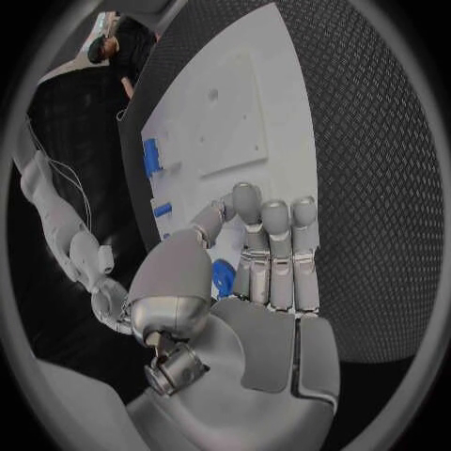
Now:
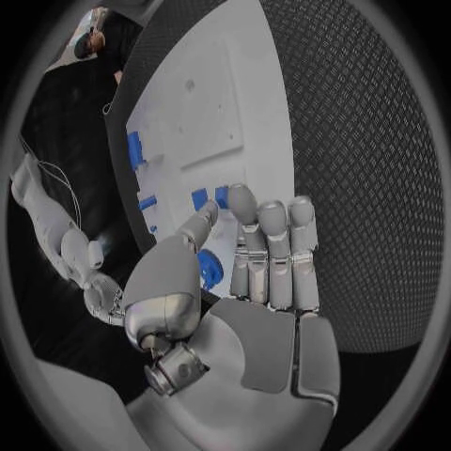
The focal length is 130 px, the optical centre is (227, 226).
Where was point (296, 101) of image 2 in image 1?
[319, 116]
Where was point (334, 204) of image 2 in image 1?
[352, 215]
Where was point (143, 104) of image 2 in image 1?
[160, 112]
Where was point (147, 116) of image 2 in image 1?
[166, 123]
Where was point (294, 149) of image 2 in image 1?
[317, 162]
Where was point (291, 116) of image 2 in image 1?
[315, 130]
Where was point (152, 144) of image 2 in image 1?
[170, 151]
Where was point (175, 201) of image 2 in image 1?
[192, 210]
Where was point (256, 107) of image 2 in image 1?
[280, 120]
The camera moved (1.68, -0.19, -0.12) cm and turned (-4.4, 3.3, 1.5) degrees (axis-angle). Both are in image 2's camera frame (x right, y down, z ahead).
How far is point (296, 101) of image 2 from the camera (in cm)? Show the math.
Match in image 1: (319, 116)
Lens distortion: too large to triangulate
Depth by eye ≈ 8.7 cm
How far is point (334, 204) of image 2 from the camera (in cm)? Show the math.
Match in image 1: (352, 215)
Lens distortion: too large to triangulate
Depth by eye ≈ 9.8 cm
